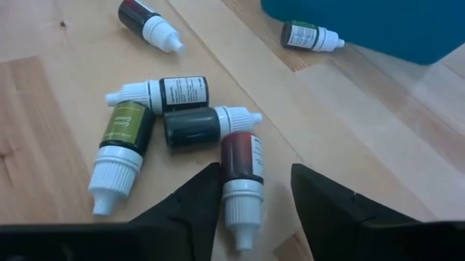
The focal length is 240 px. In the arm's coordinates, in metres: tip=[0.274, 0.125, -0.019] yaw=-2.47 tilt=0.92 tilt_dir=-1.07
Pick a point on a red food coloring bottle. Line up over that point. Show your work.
Red food coloring bottle: pixel (241, 180)
Spot straight below the gripper: (255, 172)
Error right in the image ~ -0.010 m
Error up in the image ~ -0.010 m
Image right, in the arm's axes = (cos(yaw), sin(yaw)) = (cos(-2.47), sin(-2.47)) = (-0.783, -0.622)
Image up, in the arm's axes = (-sin(yaw), cos(yaw)) = (0.622, -0.783)
Move = error right * image right + error up * image up = -0.010 * (-0.783, -0.622) + (-0.010) * (0.622, -0.783) = (0.002, 0.014) m
Target = tip + move = (0.274, 0.125) + (0.002, 0.014) = (0.276, 0.139) m
Distance to move = sqrt(0.002**2 + 0.014**2) = 0.014 m
Lined up to begin with (within 0.02 m)? 0.014 < 0.02, so yes
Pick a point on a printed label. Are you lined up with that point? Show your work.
Printed label: pixel (187, 90)
Spot straight below the gripper: (255, 172)
Error right in the image ~ -0.036 m
Error up in the image ~ 0.034 m
Image right, in the arm's axes = (cos(yaw), sin(yaw)) = (cos(-2.47), sin(-2.47)) = (-0.783, -0.622)
Image up, in the arm's axes = (-sin(yaw), cos(yaw)) = (0.622, -0.783)
Move = error right * image right + error up * image up = -0.036 * (-0.783, -0.622) + 0.034 * (0.622, -0.783) = (0.049, -0.004) m
Target = tip + move = (0.274, 0.125) + (0.049, -0.004) = (0.323, 0.121) m
Distance to move = sqrt(0.049**2 + (-0.004)**2) = 0.049 m
Lined up (within 0.02 m)? 0.049 >= 0.02, so no
